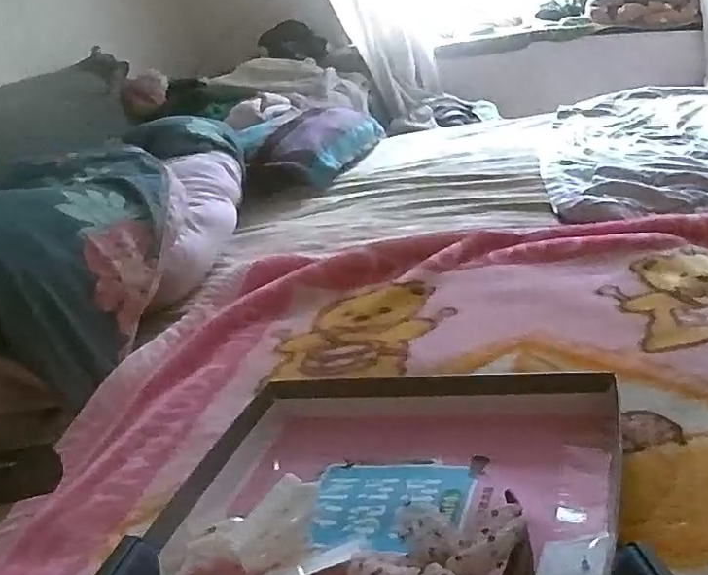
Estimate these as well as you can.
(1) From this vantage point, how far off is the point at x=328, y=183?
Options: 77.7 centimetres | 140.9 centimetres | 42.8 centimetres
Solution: 140.9 centimetres
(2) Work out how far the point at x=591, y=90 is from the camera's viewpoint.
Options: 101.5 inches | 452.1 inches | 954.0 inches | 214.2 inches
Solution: 101.5 inches
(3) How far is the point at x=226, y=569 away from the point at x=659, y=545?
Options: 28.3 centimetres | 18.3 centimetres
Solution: 28.3 centimetres
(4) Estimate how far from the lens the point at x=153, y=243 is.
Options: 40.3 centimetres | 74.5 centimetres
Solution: 74.5 centimetres
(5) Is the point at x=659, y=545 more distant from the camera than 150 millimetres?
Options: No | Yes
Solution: Yes
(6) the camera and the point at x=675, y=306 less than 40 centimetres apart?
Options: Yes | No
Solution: No
